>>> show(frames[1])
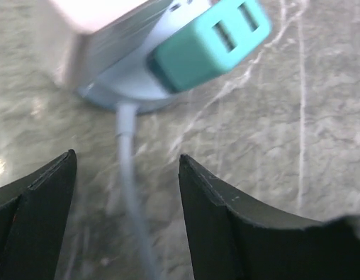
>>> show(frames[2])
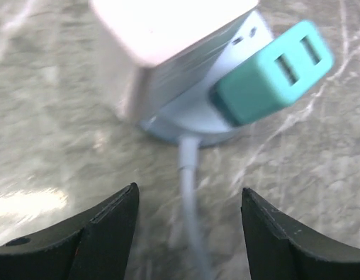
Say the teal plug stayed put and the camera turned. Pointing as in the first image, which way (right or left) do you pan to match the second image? left
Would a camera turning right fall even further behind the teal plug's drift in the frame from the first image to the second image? no
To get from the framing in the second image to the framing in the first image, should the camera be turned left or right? right
